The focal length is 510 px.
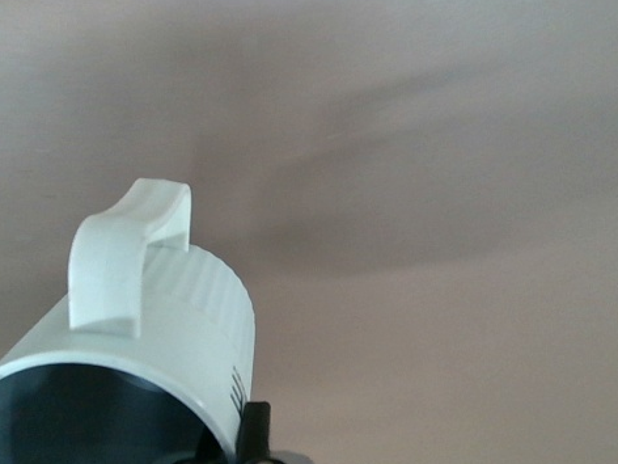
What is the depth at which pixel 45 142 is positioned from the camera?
0.277 metres

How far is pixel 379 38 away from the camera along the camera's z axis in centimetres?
25.0

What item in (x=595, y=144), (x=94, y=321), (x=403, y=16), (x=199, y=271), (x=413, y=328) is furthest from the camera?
(x=413, y=328)

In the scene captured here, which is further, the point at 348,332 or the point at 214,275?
the point at 348,332

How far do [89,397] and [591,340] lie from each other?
29.4 cm

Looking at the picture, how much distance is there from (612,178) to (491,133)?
70 mm

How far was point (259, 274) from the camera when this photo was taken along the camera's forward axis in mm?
310

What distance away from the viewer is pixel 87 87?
26.3 cm

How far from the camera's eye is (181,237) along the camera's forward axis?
176mm

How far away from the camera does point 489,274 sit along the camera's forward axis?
30.5 cm

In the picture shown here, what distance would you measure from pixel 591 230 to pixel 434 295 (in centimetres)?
9.3

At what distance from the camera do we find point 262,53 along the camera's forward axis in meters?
0.254

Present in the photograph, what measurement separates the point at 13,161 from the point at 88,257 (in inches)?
8.17

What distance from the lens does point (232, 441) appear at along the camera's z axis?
0.128m

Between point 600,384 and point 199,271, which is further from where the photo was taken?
point 600,384

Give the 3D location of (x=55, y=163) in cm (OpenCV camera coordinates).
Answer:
(-14.6, -4.0, 28.2)

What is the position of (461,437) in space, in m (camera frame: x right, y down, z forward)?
(0.108, 0.146, 0.364)

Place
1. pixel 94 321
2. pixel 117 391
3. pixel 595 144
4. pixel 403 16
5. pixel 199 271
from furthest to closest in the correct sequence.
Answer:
pixel 595 144 → pixel 403 16 → pixel 117 391 → pixel 199 271 → pixel 94 321

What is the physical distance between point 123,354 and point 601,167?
0.261 metres

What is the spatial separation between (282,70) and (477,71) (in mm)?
96

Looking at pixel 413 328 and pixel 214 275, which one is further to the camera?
pixel 413 328

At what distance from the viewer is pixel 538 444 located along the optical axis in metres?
0.364

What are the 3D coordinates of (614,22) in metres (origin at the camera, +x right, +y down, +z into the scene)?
(0.141, -0.097, 0.245)
